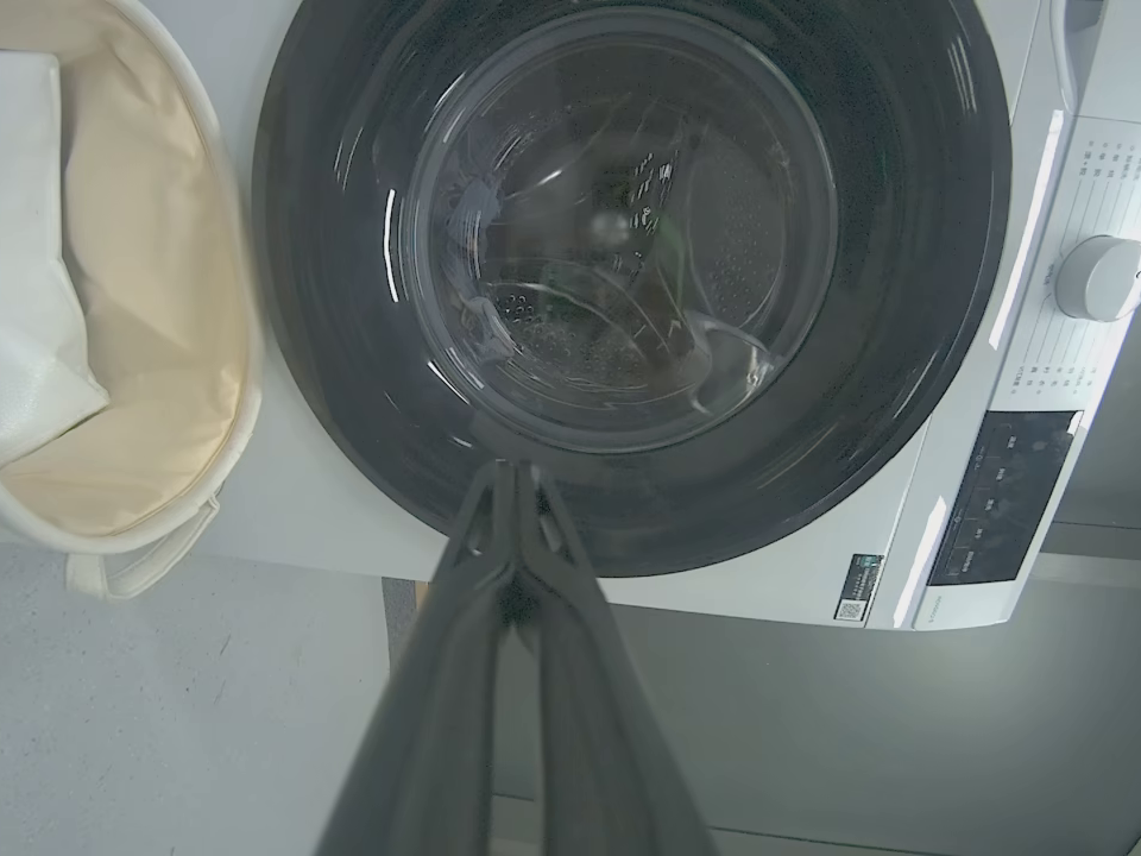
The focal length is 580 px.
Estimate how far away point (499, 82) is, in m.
0.411
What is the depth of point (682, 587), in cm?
51.6
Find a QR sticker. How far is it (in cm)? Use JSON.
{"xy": [855, 590], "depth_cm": 49.8}
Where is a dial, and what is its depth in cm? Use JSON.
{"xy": [1102, 278], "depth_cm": 36.5}
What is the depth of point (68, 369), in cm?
45.0
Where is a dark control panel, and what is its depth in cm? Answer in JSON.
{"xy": [1002, 492], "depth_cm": 45.0}
